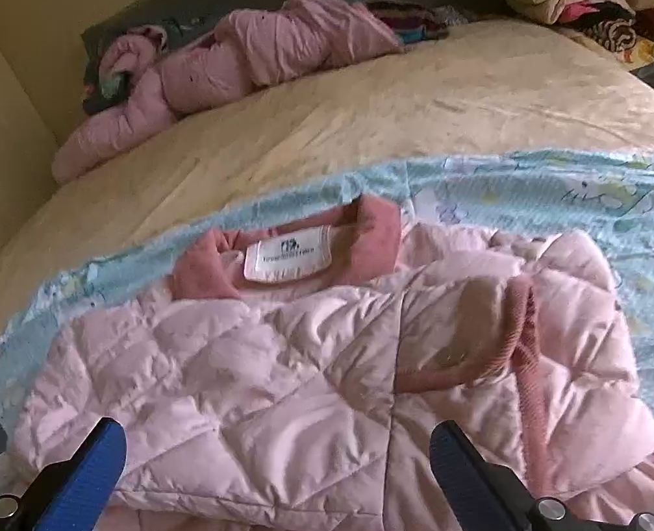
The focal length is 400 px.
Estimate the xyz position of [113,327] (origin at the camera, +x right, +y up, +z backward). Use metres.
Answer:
(-0.191, -0.052, -0.317)

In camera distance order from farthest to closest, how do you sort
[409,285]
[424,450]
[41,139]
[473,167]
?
[41,139] → [473,167] → [409,285] → [424,450]

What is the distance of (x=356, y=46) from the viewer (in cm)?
104.6

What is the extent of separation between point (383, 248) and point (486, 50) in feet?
3.03

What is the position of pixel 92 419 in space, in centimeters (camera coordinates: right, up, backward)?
(-17.1, -11.1, -24.0)

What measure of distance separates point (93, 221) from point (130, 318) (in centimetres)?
62.5

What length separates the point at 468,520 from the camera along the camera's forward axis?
0.260 feet

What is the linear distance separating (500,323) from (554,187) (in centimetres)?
28.4

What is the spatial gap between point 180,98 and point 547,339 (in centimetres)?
133.0

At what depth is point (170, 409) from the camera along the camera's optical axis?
225 mm

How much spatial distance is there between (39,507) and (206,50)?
1400 mm

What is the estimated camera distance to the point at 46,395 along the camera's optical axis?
28.1 centimetres

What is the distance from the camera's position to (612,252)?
0.31 meters

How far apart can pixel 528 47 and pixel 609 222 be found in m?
0.84

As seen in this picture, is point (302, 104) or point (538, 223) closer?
point (538, 223)

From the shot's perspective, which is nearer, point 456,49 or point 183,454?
point 183,454

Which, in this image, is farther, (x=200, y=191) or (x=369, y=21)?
(x=369, y=21)

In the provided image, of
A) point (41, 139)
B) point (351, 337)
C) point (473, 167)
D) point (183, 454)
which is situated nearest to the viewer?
point (183, 454)

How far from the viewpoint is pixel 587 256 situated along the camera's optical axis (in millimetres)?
247

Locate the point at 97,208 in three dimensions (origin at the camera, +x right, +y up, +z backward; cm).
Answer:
(-56.7, 16.0, -87.5)

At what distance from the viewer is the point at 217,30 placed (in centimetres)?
115.6

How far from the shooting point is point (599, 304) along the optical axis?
0.22 metres

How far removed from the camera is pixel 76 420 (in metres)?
0.25
